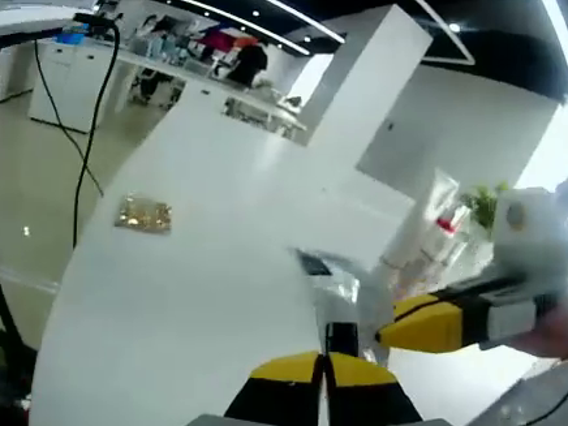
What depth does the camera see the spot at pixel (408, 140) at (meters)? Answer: Around 3.035 meters.
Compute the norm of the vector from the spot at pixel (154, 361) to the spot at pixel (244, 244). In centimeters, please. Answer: Around 19.2 centimeters.
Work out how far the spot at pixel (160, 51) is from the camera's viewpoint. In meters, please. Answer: Around 3.179 meters.
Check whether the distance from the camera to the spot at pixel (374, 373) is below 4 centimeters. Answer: No.
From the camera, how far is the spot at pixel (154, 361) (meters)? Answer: Around 0.151 meters.
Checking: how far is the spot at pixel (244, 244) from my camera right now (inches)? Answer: Around 12.9 inches.
